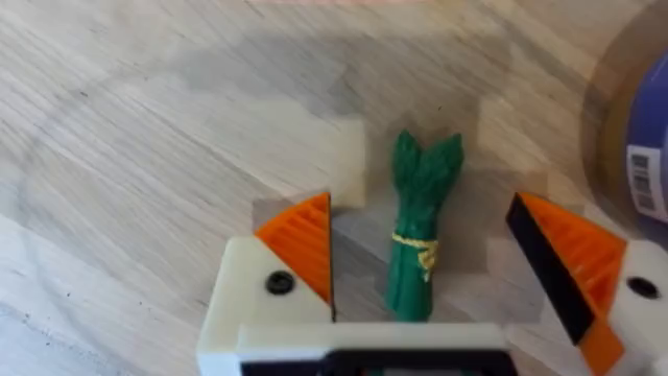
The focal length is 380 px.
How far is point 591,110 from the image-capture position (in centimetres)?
19.6

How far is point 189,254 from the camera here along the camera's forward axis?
20.8cm

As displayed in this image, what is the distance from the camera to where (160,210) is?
0.20 m

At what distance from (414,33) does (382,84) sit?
0.095 ft

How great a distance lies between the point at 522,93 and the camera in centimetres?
19.5

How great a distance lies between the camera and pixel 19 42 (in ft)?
0.62

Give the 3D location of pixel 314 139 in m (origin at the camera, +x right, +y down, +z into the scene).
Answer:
(-0.009, -0.027, 0.198)

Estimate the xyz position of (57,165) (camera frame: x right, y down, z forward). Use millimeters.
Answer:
(-144, -14, 200)

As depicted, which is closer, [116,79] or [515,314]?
[116,79]

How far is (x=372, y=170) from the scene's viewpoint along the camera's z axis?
20.0 cm

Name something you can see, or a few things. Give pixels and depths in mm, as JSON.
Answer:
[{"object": "dark green toy vegetable", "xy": [422, 235], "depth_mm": 184}]

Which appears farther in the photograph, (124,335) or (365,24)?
(124,335)

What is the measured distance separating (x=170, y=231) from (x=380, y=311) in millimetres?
123

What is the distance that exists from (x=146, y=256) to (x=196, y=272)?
28 mm

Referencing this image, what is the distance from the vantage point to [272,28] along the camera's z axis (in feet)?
0.62

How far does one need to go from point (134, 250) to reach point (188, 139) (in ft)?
0.22

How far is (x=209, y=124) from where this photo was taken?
197mm
